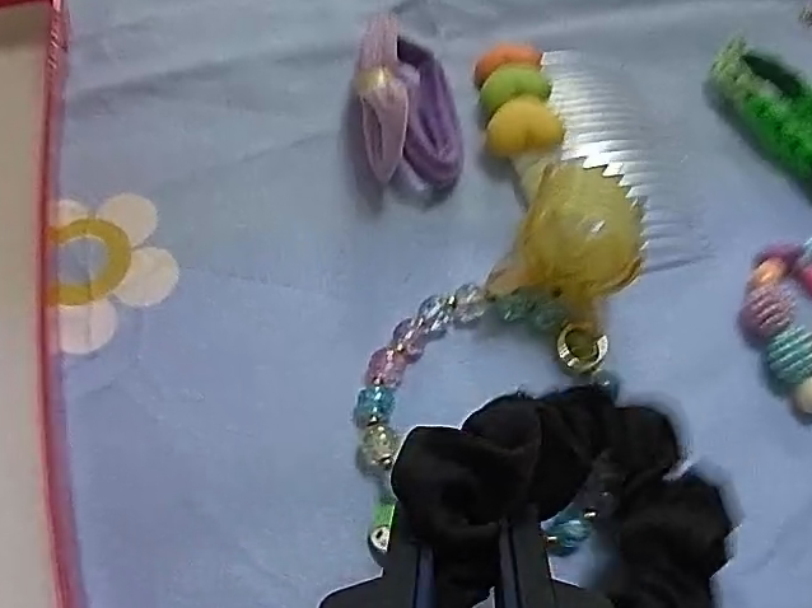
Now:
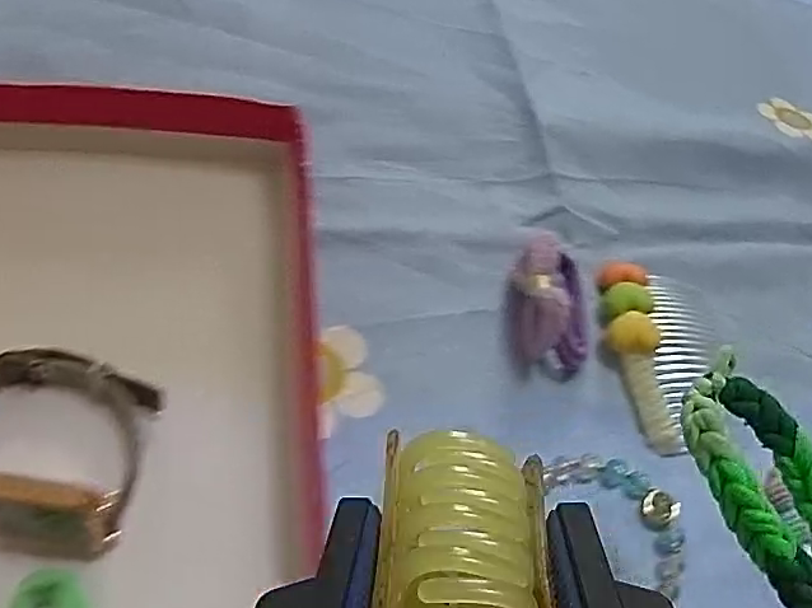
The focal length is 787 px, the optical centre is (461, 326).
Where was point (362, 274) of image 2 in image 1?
[157, 126]
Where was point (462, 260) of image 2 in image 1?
[289, 80]
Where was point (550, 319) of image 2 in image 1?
[389, 122]
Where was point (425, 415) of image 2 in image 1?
[244, 280]
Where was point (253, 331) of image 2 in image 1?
[18, 226]
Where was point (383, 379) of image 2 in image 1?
[176, 249]
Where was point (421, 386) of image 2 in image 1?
[234, 247]
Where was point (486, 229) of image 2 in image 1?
[320, 39]
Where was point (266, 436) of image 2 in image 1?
[32, 356]
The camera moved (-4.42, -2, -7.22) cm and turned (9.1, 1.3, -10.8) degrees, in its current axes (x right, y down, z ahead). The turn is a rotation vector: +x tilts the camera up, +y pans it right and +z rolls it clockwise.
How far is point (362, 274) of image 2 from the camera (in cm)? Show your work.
In image 1: (157, 126)
Lens distortion: too large to triangulate
Depth ≈ 27.6 cm
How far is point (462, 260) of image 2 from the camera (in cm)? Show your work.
In image 1: (289, 80)
Lens distortion: too large to triangulate
Depth ≈ 29.3 cm
